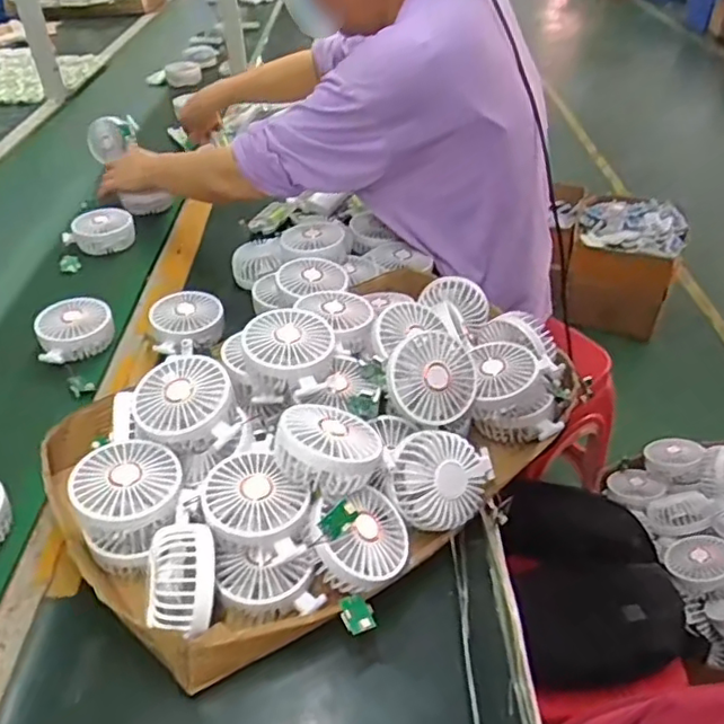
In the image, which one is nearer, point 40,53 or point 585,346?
point 585,346

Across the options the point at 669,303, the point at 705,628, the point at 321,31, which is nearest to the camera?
the point at 705,628

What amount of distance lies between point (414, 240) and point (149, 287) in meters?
0.368

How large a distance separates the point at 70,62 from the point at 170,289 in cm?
104.0

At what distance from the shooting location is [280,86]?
110.7 cm

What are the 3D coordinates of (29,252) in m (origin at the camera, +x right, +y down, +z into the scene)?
(-0.495, -0.164, 0.961)

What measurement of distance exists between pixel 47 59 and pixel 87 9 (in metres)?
0.642

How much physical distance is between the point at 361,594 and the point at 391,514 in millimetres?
72

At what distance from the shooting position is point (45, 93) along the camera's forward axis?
4.607 feet

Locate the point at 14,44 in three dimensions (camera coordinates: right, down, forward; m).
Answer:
(-0.901, -0.822, 1.670)

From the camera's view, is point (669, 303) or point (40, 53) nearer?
point (40, 53)

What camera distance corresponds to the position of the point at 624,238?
1.730m

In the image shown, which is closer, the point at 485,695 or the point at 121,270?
the point at 485,695

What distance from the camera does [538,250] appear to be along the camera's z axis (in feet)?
3.044

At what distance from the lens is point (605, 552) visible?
32.49 inches

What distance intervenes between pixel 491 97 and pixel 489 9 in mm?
94

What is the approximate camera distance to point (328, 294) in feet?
2.301

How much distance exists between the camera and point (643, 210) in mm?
1732

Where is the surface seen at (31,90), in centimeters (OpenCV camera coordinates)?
(-73.5, -60.2, 143.2)

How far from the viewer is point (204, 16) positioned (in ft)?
6.092

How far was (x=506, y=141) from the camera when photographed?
782 mm

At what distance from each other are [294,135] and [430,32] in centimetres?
19.1

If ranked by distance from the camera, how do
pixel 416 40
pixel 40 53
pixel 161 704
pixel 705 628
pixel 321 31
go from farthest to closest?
pixel 40 53 → pixel 321 31 → pixel 705 628 → pixel 416 40 → pixel 161 704
